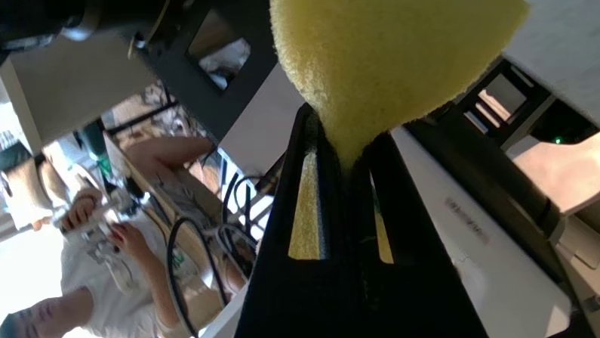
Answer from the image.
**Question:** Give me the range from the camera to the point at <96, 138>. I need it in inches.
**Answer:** Roughly 80.7 inches.

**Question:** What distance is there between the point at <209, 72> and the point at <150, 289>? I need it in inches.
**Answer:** ~65.3 inches

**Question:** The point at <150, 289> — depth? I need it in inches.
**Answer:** Approximately 75.5 inches.

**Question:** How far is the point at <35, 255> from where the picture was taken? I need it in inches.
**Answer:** Close to 167.6 inches.

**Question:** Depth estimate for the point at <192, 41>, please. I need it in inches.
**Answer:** Roughly 17.0 inches.

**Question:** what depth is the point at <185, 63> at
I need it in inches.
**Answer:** 17.2 inches from the camera.

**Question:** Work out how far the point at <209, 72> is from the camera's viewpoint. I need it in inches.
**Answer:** 17.2 inches or so.

